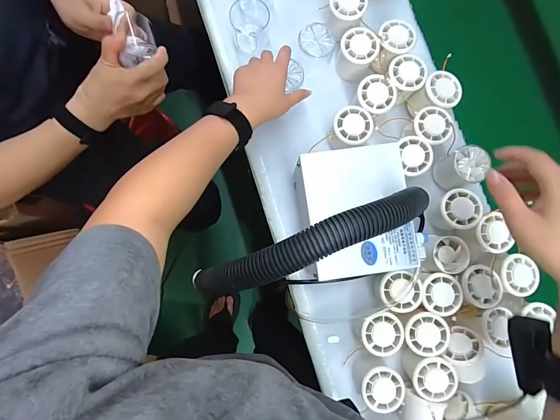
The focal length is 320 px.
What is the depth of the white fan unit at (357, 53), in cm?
49.3
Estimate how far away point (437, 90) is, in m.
0.456
